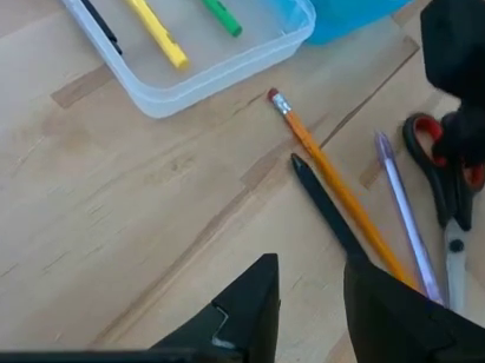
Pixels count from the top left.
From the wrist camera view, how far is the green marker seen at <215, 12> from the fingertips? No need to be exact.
~0.23 m
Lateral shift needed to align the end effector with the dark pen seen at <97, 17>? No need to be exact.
left: 0.13 m
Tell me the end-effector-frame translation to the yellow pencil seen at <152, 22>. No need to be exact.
left: 0.09 m, then up: 0.08 m, then forward: 0.18 m
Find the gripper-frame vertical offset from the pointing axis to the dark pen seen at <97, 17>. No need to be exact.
up: 0.09 m
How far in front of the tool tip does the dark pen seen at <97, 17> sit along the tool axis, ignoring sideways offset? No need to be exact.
~0.17 m
